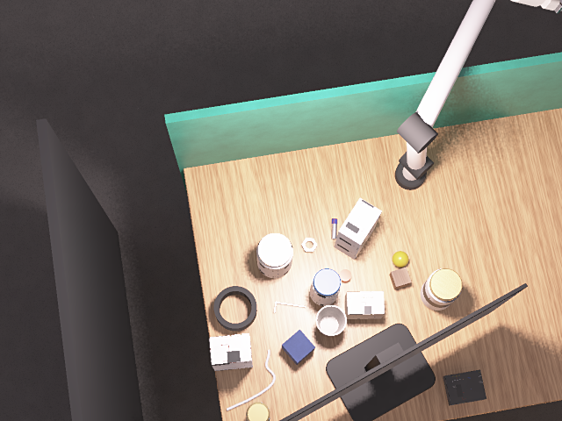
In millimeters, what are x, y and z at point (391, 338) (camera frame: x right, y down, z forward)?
(260, 301, 2414)

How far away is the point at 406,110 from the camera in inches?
93.78

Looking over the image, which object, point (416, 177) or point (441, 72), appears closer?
point (441, 72)

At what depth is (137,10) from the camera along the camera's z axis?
129.11 inches

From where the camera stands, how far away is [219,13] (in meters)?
3.280

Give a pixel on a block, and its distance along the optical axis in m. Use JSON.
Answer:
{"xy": [399, 278], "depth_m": 2.421}

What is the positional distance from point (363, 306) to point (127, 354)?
800mm

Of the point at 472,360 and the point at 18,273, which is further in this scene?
the point at 18,273

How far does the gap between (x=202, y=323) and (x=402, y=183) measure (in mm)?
860

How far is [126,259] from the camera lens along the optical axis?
307.9 centimetres

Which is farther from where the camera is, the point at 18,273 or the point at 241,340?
the point at 18,273

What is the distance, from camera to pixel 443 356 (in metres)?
2.415

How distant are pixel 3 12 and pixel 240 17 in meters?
0.754

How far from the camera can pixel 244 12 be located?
10.766ft

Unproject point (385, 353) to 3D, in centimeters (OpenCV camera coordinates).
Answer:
(21.7, 29.8, 213.6)

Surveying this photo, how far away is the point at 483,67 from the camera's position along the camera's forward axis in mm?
2226

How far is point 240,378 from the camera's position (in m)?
2.397

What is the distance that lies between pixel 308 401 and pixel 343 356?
13.2cm
